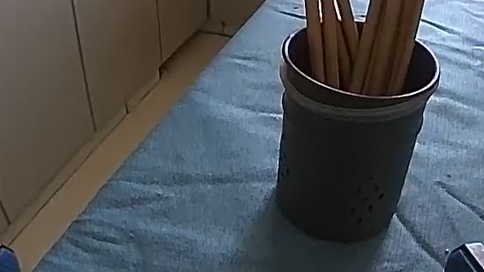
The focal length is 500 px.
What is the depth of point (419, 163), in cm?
32.8
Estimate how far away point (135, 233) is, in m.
0.28
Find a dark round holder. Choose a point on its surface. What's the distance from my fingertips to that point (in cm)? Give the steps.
Where the fingertips would meet: pixel (233, 232), depth ≈ 13.1 cm
Dark round holder: pixel (353, 149), depth ≈ 23.5 cm
Forward = object depth - fingertip depth = 23.5 - 13.1 = 10.4 cm
Right of the fingertips ≈ 5.7 cm
Down from the fingertips ≈ -1.2 cm
Straight-line distance = √(forward² + right² + down²) = √(10.4² + 5.7² + (-1.2)²) = 11.9 cm
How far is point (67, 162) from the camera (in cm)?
130.1
